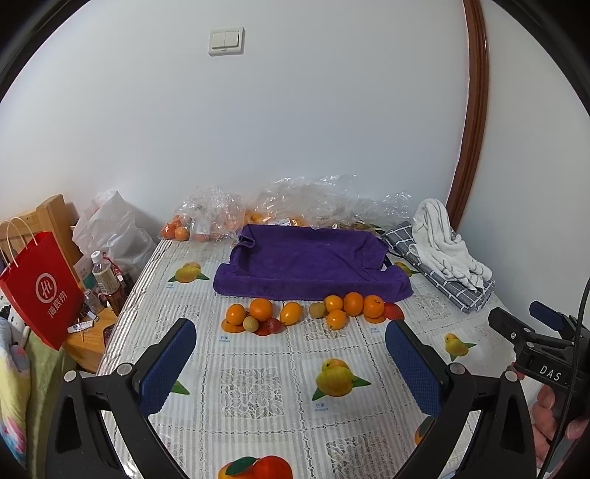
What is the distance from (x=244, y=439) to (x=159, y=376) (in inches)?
8.40

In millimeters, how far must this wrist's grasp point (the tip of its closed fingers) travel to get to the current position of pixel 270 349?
213

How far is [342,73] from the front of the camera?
450mm

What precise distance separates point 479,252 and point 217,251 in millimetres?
826

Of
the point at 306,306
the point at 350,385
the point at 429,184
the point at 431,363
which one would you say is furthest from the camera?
the point at 429,184

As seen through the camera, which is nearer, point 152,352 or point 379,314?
point 152,352

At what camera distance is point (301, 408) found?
9.47 inches

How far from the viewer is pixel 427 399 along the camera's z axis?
0.203 feet

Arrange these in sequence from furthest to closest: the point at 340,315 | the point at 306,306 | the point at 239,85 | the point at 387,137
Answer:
the point at 387,137, the point at 239,85, the point at 306,306, the point at 340,315

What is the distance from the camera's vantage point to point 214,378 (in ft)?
0.861

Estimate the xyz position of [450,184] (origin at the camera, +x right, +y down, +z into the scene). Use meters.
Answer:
(0.576, -0.261, 0.659)

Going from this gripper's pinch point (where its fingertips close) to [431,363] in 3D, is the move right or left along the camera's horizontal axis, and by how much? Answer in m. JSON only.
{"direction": "right", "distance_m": 0.054}

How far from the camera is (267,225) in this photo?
0.554 metres

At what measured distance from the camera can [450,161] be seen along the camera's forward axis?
0.610 meters

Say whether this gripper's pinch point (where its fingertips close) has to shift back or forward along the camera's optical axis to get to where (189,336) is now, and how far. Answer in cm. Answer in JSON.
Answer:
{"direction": "back", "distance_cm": 3.2}

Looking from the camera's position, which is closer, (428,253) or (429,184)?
(428,253)

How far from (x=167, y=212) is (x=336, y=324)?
0.587 metres

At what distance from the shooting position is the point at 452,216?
2.273 ft

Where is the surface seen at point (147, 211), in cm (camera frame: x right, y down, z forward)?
(-46.0, -14.0, 60.8)

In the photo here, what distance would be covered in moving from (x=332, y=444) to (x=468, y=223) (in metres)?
0.813

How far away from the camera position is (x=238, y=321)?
0.337 meters

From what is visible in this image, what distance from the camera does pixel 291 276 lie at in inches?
17.83

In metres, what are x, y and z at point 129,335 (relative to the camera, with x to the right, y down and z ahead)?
(-0.268, 0.132, 0.288)

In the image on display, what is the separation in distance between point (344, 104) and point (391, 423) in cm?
68.9

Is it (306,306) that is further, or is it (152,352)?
(306,306)

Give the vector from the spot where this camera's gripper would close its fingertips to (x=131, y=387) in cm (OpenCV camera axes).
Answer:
(-5.6, 1.1, -7.6)

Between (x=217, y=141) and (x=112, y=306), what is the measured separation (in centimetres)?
53.4
